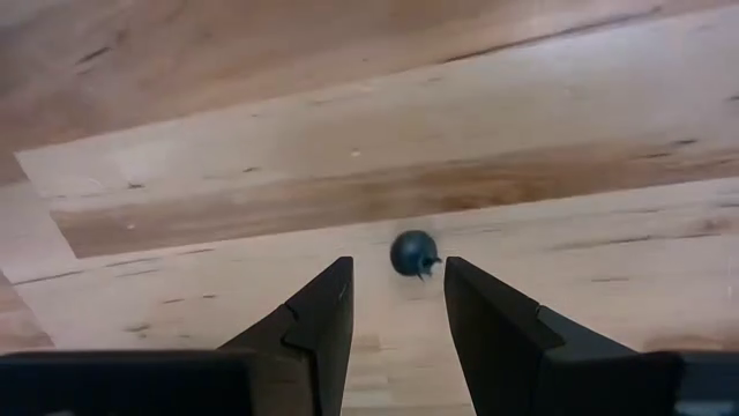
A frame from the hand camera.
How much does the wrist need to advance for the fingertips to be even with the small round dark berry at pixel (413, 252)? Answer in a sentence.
The along-axis distance from the fingertips to the small round dark berry at pixel (413, 252) works out to 12 millimetres.
